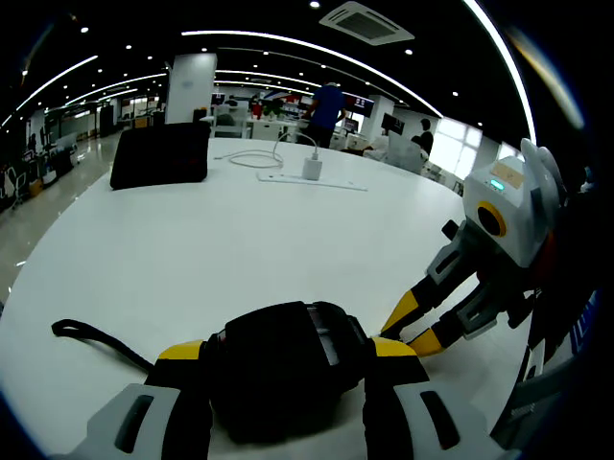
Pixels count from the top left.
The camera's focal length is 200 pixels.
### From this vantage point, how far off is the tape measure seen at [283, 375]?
6.1 centimetres.

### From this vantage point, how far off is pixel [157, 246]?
20.9 centimetres.

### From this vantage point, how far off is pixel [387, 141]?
133.3 centimetres.

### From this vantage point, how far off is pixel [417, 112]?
483.2 centimetres.

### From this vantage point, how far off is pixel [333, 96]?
239.6 centimetres.

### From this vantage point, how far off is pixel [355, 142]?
347.4 centimetres.

